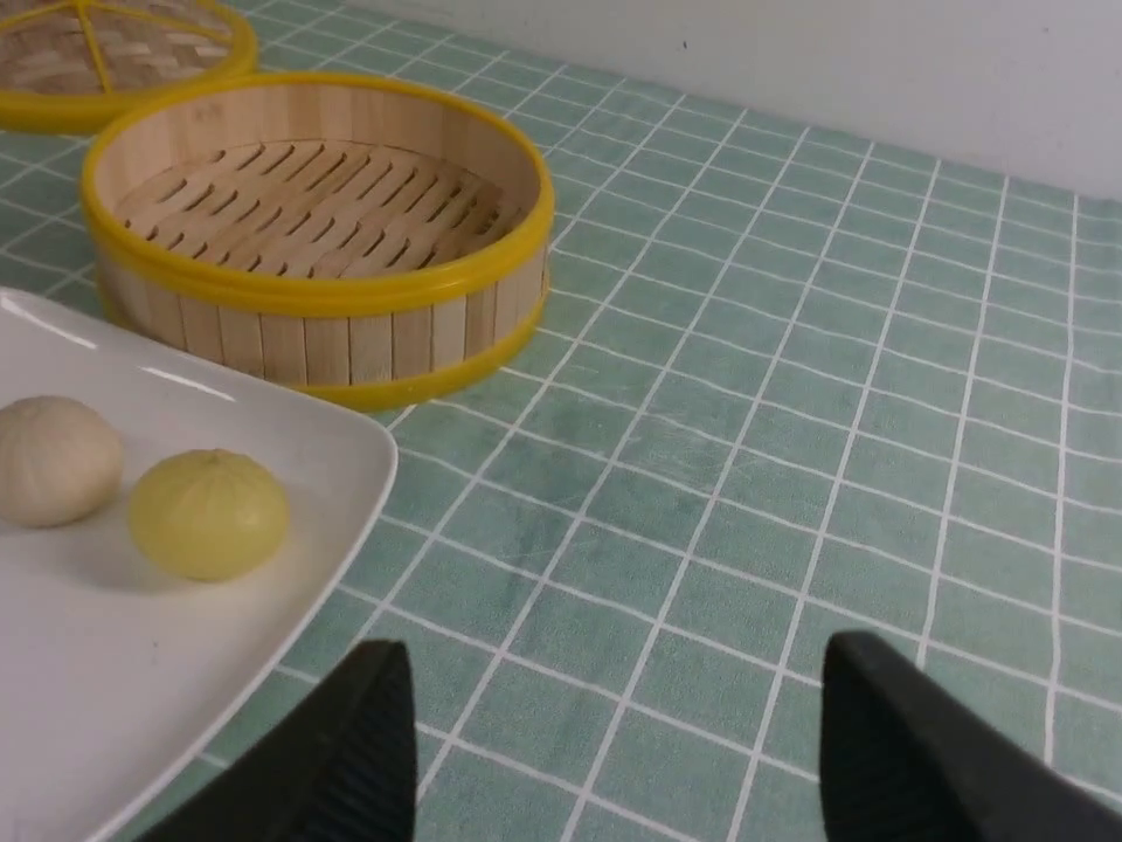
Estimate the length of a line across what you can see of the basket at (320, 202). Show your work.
Physical size ~ 22.5 cm
Edges: (89, 153), (544, 296)
Size in pixels = sqrt((544 - 89)**2 + (296 - 153)**2) = 477 px
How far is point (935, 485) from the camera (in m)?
0.487
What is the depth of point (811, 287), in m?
0.615
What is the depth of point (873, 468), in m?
0.492
